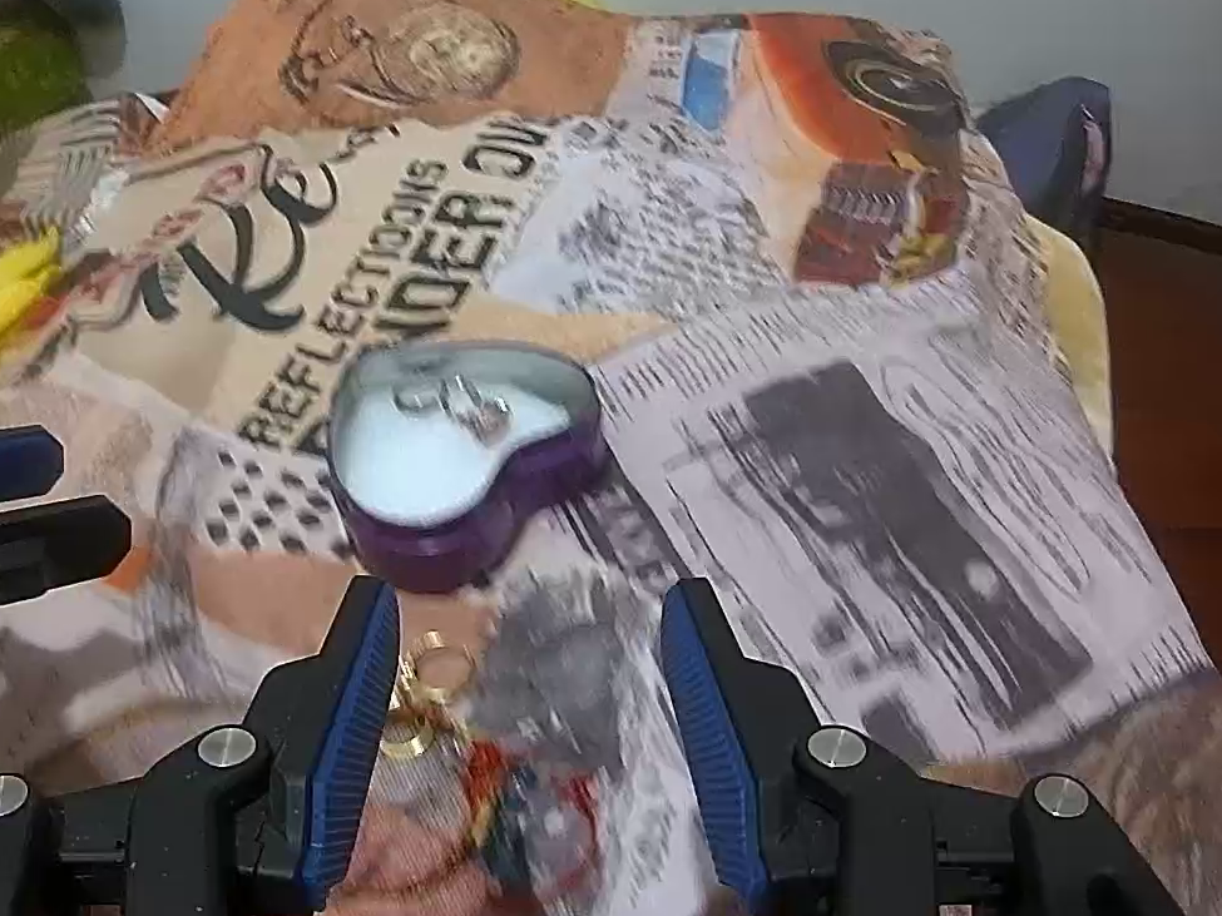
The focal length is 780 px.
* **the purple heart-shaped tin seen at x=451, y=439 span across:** 10 centimetres
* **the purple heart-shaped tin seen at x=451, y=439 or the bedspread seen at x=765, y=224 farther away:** the bedspread
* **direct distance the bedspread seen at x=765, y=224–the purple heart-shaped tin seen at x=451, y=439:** 25 centimetres
